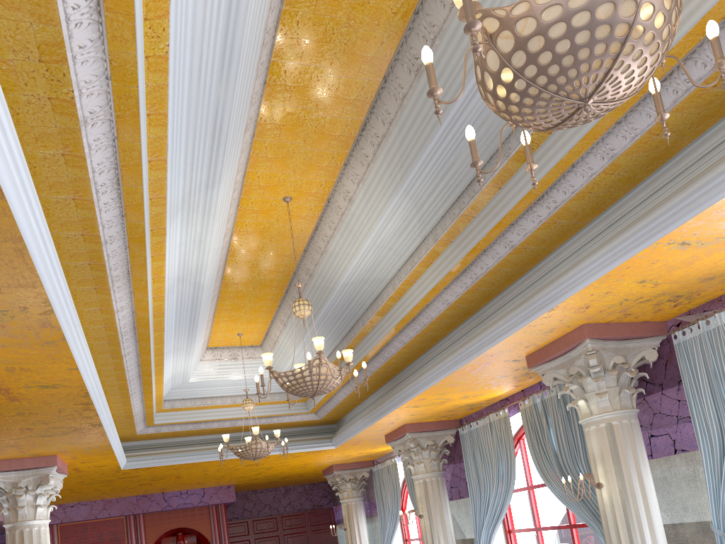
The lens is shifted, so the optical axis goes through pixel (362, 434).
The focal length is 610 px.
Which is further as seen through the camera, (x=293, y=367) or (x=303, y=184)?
(x=293, y=367)

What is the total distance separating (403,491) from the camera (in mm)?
14793

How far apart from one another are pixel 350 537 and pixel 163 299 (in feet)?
32.6

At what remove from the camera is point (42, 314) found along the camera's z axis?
4.01 m

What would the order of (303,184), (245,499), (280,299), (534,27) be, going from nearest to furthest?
(534,27) < (303,184) < (280,299) < (245,499)

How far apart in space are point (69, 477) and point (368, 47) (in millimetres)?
9135

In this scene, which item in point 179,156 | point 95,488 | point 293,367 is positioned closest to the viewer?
point 179,156

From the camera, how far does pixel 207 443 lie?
11.8 metres

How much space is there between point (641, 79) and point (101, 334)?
17.2 feet

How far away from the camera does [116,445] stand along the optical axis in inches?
352

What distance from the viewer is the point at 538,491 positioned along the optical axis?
9.71 metres

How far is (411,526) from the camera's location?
48.2ft

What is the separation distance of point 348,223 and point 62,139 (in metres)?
3.42

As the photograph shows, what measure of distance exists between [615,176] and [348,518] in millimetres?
11628

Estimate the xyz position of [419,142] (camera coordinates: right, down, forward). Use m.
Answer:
(0.46, -2.34, 4.85)

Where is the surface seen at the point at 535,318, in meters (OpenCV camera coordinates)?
(1.62, -1.09, 5.68)

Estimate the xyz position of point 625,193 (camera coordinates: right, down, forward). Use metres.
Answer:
(2.04, -1.87, 4.69)

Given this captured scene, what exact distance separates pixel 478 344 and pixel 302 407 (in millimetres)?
5500

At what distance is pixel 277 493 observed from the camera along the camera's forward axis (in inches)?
737

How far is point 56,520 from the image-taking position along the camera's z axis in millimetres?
14614

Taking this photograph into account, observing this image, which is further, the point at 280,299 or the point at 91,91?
the point at 280,299

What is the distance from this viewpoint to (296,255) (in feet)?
24.2
